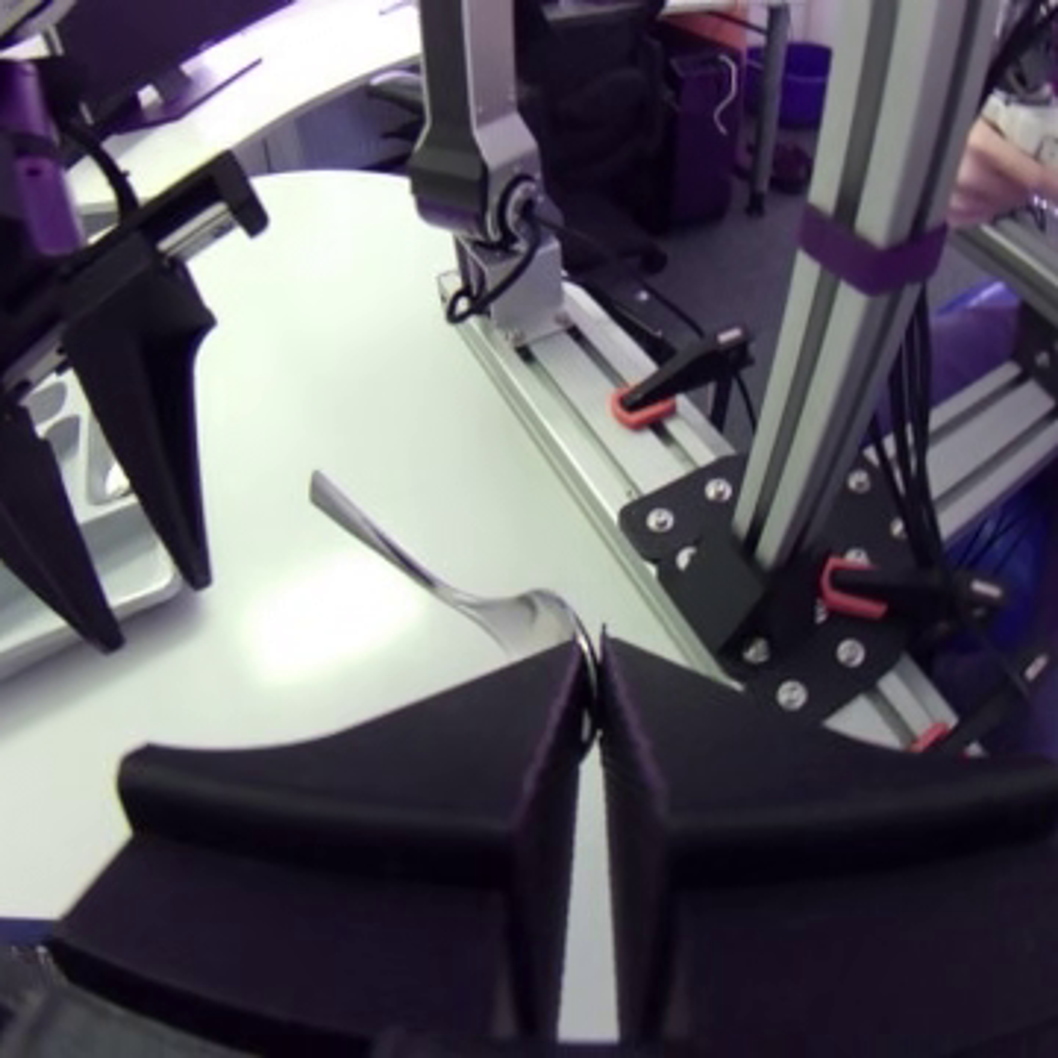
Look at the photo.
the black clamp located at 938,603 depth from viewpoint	304 millimeters.
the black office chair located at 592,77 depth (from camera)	1095 millimeters.
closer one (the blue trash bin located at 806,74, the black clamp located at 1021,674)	The black clamp.
